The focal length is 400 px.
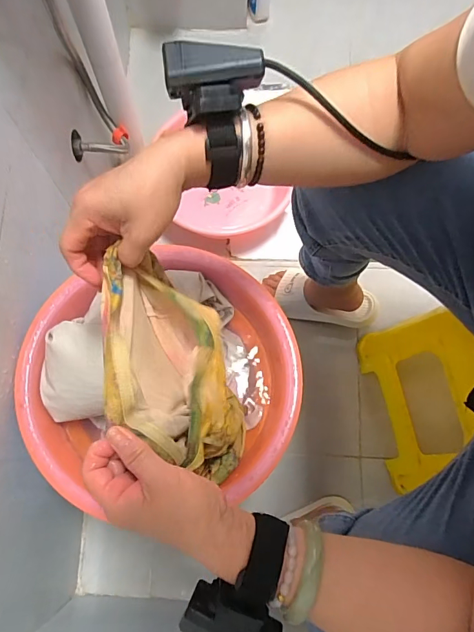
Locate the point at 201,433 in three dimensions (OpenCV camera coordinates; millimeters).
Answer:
(-34, 111, 347)

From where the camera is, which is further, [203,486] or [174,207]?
[174,207]

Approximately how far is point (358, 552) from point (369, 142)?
0.312 metres

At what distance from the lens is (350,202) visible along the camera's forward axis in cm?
41.5

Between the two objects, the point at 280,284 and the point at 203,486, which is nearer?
the point at 203,486

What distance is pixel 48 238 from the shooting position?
1.925ft

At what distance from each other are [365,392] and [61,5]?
0.782m

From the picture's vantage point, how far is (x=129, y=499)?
0.252m

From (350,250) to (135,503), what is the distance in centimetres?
35.9

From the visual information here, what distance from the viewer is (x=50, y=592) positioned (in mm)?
590

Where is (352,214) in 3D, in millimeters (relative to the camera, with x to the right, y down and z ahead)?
(114, -95, 425)

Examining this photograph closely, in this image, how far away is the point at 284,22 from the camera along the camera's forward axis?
1.037 m

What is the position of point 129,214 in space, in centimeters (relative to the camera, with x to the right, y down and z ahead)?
(-8.4, -7.2, 31.3)

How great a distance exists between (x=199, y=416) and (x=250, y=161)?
221 mm

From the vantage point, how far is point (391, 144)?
0.340m

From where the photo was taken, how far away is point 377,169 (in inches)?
14.08

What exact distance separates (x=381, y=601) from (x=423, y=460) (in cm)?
44.2

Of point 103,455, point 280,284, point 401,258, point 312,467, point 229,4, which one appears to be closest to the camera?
point 103,455

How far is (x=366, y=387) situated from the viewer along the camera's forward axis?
2.572ft

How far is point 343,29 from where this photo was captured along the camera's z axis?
1088 millimetres

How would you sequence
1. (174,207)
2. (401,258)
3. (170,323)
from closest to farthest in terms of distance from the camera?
(174,207) → (170,323) → (401,258)

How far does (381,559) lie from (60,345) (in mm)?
386
